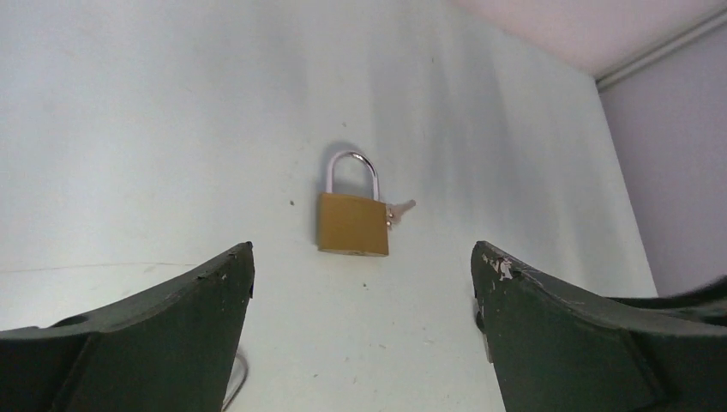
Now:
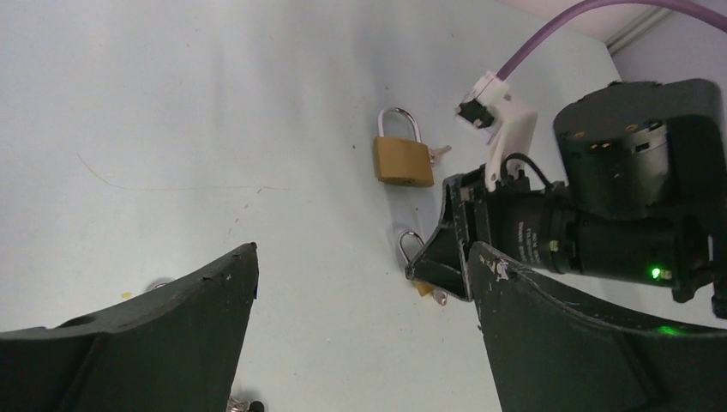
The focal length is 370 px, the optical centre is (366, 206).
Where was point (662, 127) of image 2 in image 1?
moved
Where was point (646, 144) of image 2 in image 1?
moved
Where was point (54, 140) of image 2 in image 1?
out of view
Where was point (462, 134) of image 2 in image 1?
[432, 186]
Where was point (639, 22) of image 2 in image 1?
[633, 60]
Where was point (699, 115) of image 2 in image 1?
moved
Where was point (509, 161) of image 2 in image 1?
moved
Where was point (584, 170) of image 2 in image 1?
moved
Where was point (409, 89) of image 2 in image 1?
[372, 127]
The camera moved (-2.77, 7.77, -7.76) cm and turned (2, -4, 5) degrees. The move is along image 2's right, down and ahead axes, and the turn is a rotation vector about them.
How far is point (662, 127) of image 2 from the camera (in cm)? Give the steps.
In image 1: it moved, so can't triangulate
Depth by eye: about 16.6 cm
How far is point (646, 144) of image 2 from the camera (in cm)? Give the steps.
In image 1: it moved, so can't triangulate
Depth by eye: about 17.0 cm
